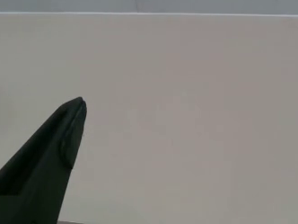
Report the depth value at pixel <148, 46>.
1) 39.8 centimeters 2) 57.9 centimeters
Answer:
2
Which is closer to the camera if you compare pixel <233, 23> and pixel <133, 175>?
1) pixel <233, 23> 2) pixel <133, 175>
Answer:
2
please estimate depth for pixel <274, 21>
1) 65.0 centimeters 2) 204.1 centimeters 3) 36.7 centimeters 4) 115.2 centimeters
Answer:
1
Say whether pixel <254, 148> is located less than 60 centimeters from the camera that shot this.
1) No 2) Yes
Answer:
2
